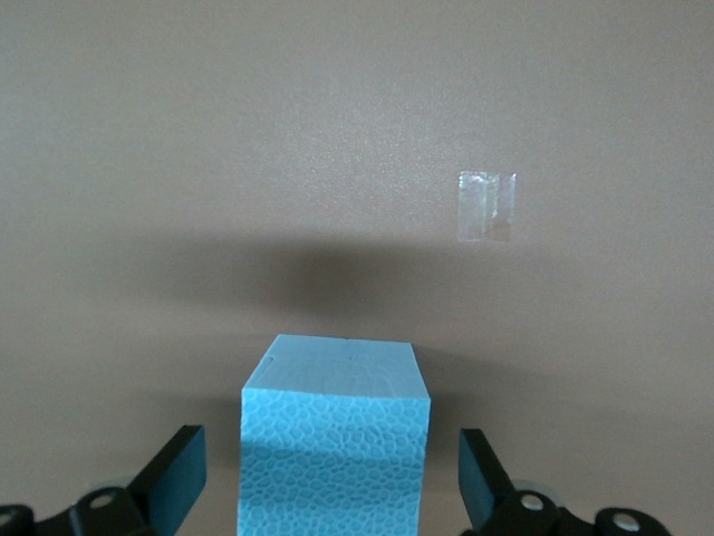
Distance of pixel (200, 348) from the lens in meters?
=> Around 0.201 m.
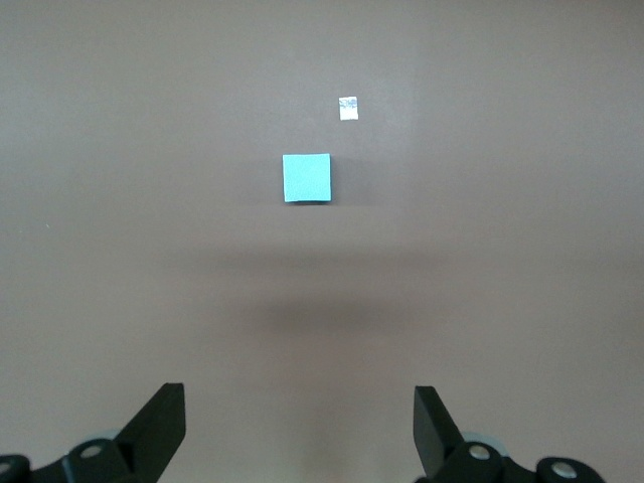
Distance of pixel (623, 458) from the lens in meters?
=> Around 0.635 m.
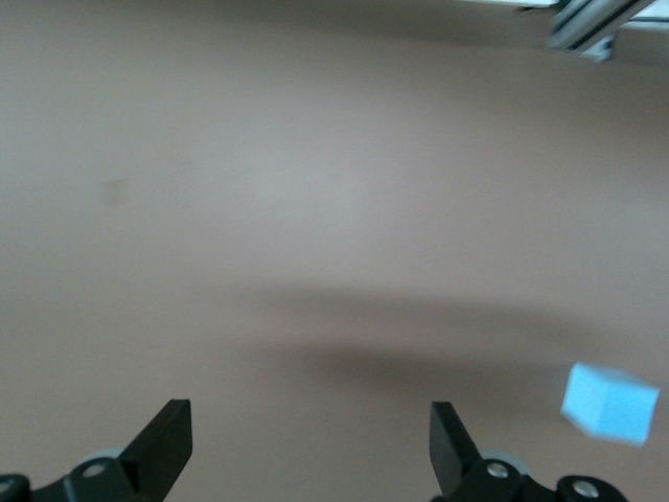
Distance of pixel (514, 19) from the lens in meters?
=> Around 0.472 m.
